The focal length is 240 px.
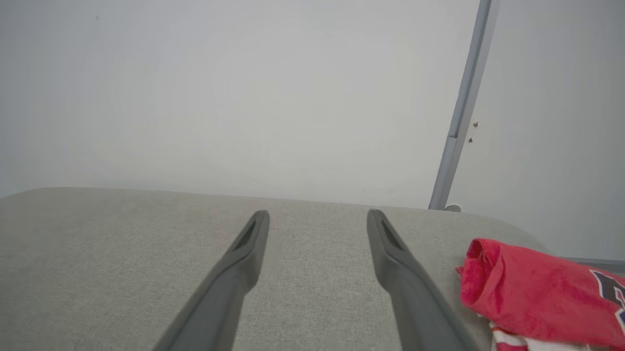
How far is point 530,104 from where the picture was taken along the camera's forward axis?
51.7 cm

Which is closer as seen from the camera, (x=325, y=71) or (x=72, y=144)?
(x=325, y=71)

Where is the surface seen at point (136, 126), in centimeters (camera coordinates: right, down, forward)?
(-43.3, -11.8, 58.5)

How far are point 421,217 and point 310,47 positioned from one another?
1.275 feet

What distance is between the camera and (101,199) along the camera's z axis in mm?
454

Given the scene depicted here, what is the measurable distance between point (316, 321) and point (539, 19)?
0.666 meters

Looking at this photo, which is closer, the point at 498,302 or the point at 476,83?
the point at 498,302

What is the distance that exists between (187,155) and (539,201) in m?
0.903

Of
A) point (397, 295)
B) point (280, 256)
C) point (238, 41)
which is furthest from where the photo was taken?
point (238, 41)

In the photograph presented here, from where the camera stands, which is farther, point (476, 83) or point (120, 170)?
point (120, 170)

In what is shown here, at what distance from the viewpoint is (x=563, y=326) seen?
197 mm

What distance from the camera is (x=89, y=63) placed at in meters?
0.529

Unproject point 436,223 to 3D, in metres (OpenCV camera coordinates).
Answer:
(0.207, 0.081, 0.403)

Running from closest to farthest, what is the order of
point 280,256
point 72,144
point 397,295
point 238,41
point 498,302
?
point 397,295
point 498,302
point 280,256
point 238,41
point 72,144

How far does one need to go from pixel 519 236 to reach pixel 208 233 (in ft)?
1.609

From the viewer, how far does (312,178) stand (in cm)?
60.8

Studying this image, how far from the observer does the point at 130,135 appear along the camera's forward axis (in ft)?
1.960

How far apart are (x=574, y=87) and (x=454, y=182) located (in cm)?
31.6

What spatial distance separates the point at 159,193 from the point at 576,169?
953 mm

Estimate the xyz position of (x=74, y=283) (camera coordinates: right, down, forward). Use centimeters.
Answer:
(-27.5, 12.6, 26.6)

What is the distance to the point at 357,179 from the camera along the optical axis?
0.600 meters

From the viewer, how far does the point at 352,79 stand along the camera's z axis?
1.656ft

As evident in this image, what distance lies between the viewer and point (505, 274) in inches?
9.26
